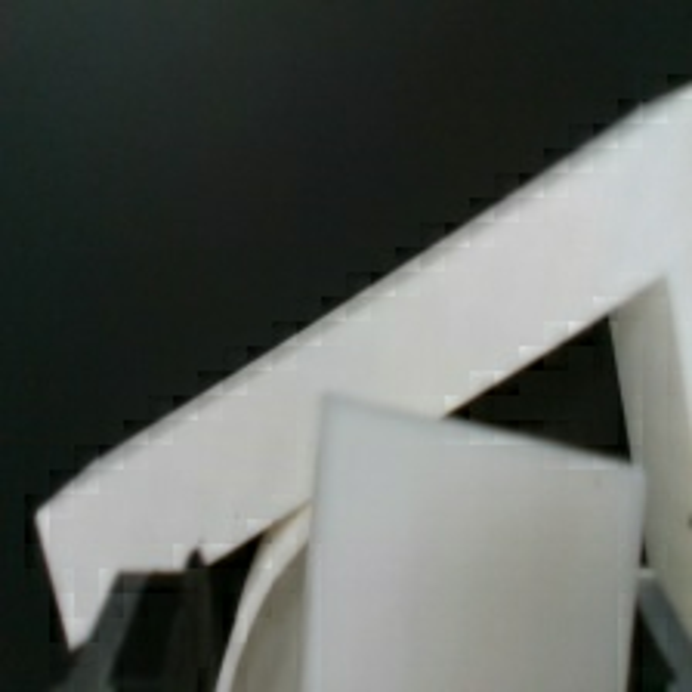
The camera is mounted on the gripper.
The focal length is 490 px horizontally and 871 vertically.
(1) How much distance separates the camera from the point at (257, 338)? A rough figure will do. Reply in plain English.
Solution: Approximately 15cm.
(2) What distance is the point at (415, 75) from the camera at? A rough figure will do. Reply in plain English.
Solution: Roughly 14cm.
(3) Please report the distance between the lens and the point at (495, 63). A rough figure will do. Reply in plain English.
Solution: About 14cm.
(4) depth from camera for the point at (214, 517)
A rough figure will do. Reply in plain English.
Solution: Around 12cm.
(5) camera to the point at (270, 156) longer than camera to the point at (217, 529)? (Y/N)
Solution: Y.
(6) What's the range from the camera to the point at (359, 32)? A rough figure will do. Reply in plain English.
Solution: Around 14cm.
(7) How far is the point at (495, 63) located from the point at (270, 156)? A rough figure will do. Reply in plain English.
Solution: Estimated: 7cm.
